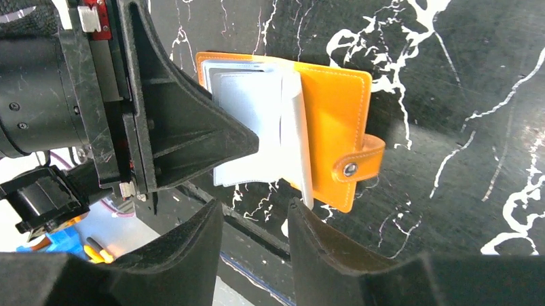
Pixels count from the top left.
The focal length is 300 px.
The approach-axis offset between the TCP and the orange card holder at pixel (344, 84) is 8 centimeters.
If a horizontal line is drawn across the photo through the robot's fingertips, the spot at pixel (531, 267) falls below it.
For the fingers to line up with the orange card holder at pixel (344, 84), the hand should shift 6 centimeters to the right.
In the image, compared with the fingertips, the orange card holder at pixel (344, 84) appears higher.
